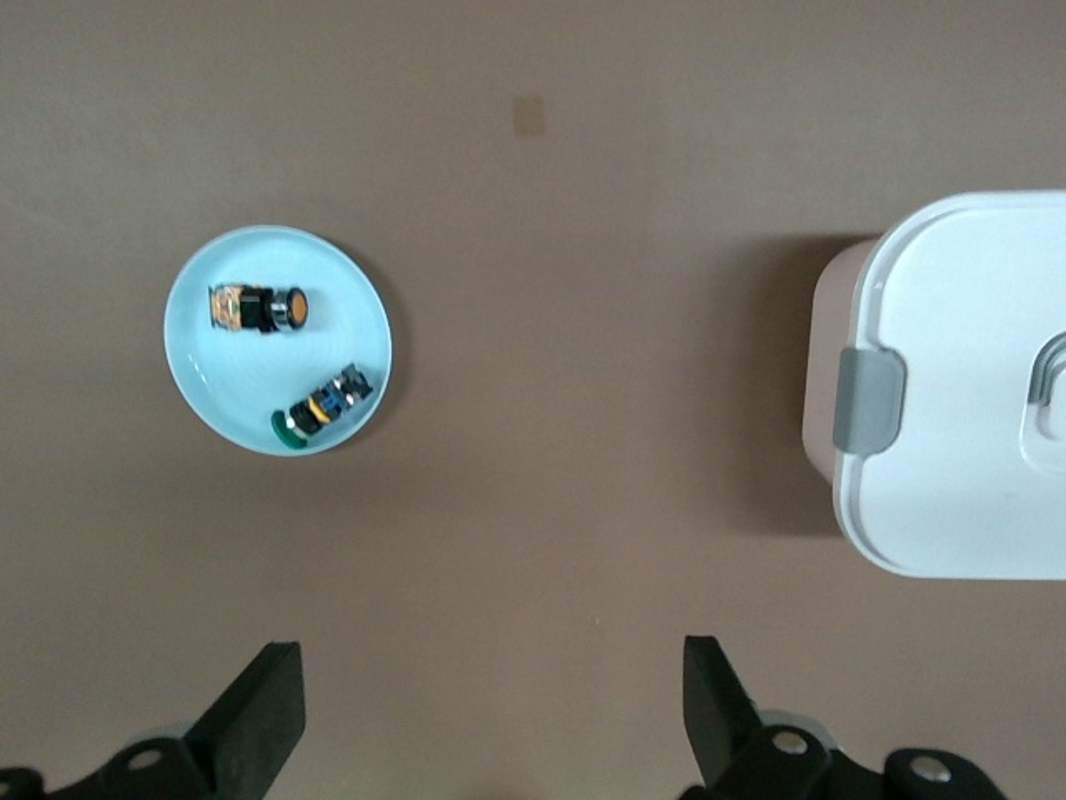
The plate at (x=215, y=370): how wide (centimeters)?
It's about 18.5 cm across.
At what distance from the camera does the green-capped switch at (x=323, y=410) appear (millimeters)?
About 510 mm.
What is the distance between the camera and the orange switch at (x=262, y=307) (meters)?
It's roughly 0.496 m from the lens.
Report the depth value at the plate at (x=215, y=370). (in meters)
About 0.537 m.
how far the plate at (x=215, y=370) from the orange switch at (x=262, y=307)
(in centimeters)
The distance is about 8.4 cm.
